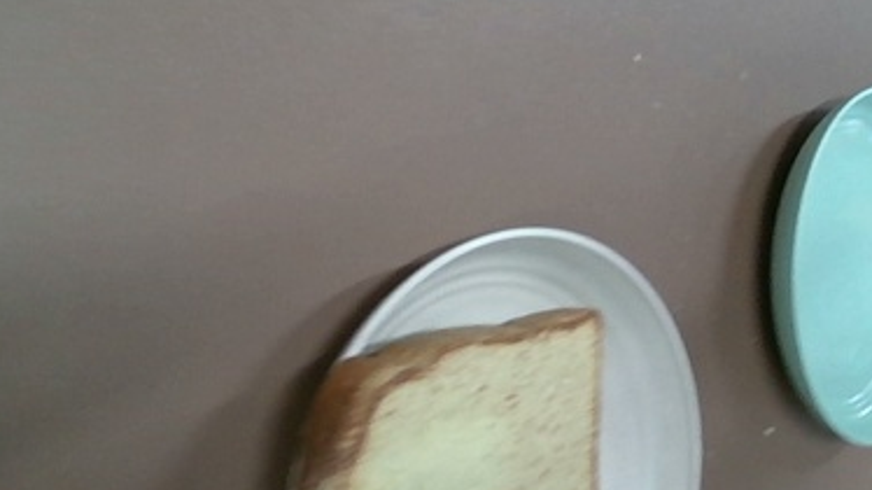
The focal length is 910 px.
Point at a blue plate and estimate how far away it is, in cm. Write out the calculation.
Pixel: (866, 262)
Edge pixels: (867, 92), (867, 444)
Apparent span = 444 - 92 = 352 px
Actual span: about 19.7 cm
Distance = focal length * actual span / apparent span = 910 * 19.7 / 352 = 50.9 cm
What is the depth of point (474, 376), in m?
0.296
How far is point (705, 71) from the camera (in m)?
0.433
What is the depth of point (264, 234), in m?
0.286
